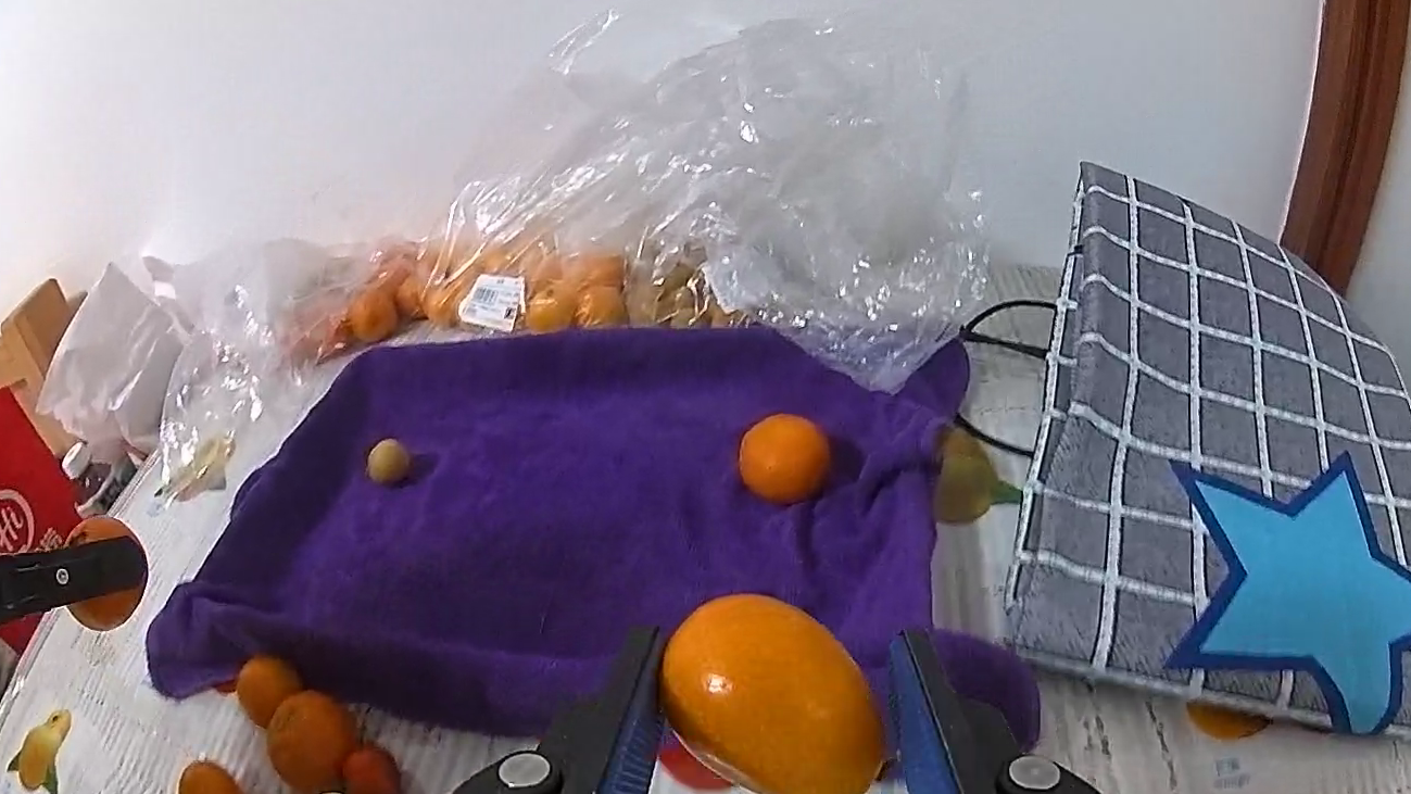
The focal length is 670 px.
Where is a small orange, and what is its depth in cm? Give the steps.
Position in the image: (785, 457)
Endpoints: (737, 459), (831, 459)
Size in pixels = 831 − 737 = 94 px
Physical size ≈ 4.1 cm
Depth = focal length × physical size ÷ size in pixels = 670 × 4.1 ÷ 94 = 29.2 cm
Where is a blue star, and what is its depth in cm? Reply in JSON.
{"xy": [1319, 591], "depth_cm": 21.0}
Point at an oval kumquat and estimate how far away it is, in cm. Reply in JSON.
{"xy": [772, 698], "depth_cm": 10.0}
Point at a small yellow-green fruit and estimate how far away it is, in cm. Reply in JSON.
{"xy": [389, 459], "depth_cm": 30.7}
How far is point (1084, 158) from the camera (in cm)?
42.7
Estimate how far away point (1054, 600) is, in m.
0.225
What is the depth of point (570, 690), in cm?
20.2
